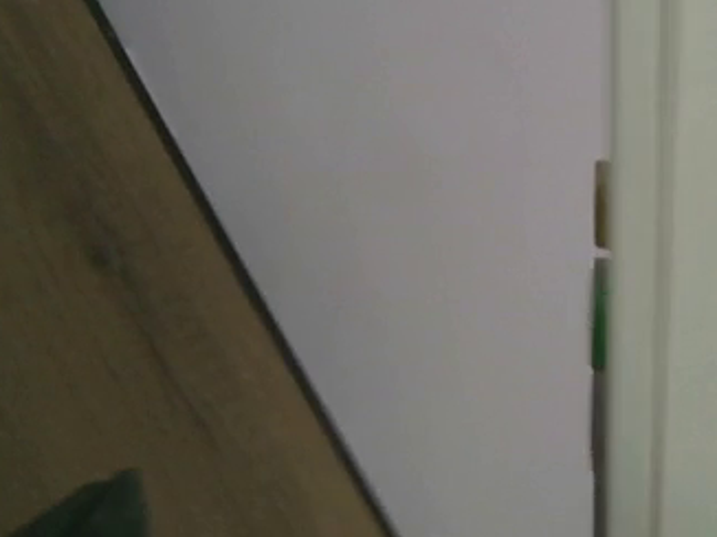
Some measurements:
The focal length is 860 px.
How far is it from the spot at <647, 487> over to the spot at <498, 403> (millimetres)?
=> 443 millimeters
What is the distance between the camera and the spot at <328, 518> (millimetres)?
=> 463 millimeters
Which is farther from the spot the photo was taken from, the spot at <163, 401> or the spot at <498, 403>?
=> the spot at <498, 403>
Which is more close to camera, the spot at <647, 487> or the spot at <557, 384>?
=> the spot at <647, 487>
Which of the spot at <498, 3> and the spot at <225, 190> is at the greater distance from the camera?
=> the spot at <225, 190>
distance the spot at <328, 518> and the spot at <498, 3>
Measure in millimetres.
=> 288 millimeters
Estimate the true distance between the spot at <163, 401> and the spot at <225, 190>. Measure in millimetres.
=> 171 millimeters
